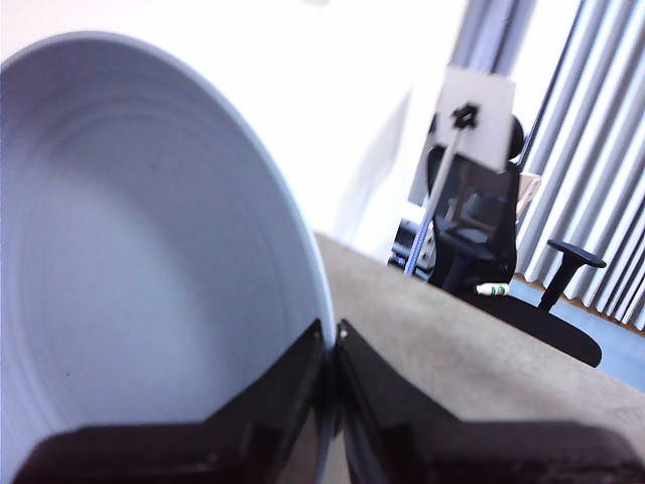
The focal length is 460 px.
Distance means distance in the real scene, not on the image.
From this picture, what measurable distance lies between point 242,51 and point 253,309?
0.66 meters

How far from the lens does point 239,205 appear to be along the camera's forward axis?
0.15 m

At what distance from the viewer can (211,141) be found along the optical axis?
150 millimetres

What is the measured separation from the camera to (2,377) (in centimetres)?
19.0

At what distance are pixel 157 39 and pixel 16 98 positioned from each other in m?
0.49

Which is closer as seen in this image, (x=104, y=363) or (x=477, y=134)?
(x=104, y=363)

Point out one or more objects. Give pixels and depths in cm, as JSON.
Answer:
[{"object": "blue plate", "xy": [131, 283], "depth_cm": 17.7}, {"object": "office chair", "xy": [484, 262], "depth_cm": 140.6}]

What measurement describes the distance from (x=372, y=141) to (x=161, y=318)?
1124 mm

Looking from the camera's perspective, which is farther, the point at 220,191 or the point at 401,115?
the point at 401,115

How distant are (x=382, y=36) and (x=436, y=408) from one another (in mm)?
1121

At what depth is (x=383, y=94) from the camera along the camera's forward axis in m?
1.19

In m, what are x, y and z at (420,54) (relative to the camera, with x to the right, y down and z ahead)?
(0.255, -0.529, 1.294)

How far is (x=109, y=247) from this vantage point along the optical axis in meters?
0.18

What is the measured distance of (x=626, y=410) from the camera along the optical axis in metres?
0.70

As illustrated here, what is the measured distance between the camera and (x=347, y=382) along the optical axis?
0.10m

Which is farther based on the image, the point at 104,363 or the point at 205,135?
the point at 104,363

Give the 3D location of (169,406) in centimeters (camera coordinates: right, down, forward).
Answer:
(-6.0, 6.2, 17.3)

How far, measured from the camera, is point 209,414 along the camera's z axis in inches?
6.57
